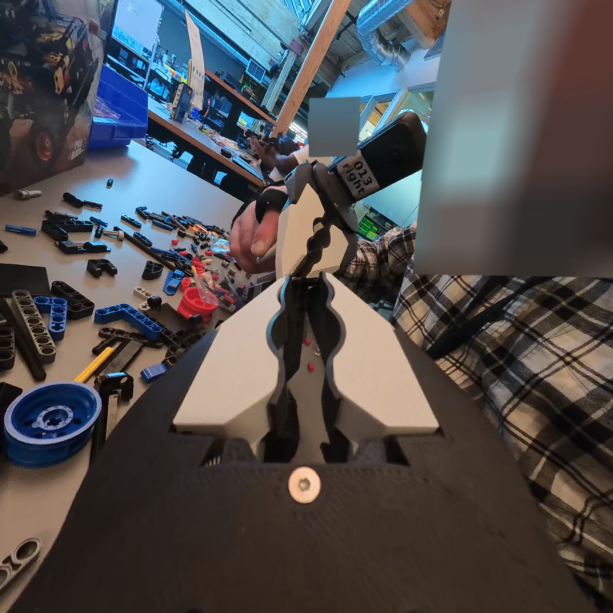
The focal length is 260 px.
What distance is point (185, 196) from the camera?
47.0 centimetres

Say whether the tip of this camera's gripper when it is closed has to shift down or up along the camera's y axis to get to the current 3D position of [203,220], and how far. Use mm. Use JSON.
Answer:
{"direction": "up", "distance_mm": 127}

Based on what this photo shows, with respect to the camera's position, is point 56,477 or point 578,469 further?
point 578,469

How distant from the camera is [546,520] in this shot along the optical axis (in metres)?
0.181

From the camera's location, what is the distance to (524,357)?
20.6 cm

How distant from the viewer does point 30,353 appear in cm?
13.7

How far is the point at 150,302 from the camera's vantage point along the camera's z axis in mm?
208

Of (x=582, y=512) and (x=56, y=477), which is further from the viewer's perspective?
(x=582, y=512)

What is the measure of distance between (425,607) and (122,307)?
0.718 ft

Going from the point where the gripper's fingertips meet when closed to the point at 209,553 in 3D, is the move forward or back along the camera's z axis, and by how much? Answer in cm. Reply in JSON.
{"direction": "back", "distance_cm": 11.1}

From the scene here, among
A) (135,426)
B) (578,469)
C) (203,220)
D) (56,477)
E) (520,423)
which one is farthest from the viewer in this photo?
(203,220)

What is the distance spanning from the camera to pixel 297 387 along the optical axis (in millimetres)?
238

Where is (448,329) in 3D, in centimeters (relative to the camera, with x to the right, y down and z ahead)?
(15.6, 2.6, 28.3)

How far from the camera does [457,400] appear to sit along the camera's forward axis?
0.069m

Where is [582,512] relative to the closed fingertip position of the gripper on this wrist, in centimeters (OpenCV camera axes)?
(18.0, 15.0, 1.7)

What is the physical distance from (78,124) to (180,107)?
154.7cm

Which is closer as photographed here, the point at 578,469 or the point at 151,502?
the point at 151,502

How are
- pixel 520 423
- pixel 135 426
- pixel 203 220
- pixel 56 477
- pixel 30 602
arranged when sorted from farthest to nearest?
pixel 203 220 → pixel 520 423 → pixel 56 477 → pixel 135 426 → pixel 30 602

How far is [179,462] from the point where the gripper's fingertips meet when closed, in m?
0.111

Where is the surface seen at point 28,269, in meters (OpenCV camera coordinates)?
(-0.191, -0.026, 0.177)

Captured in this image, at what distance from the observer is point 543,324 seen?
205mm

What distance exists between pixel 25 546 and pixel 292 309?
13.4 centimetres

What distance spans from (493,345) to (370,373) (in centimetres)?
21.7

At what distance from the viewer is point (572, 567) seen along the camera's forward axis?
0.181m

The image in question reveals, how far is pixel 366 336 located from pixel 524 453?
0.656 feet

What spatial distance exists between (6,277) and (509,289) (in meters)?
0.398

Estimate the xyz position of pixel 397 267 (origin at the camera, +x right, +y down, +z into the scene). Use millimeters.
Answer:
(154, -66, 433)
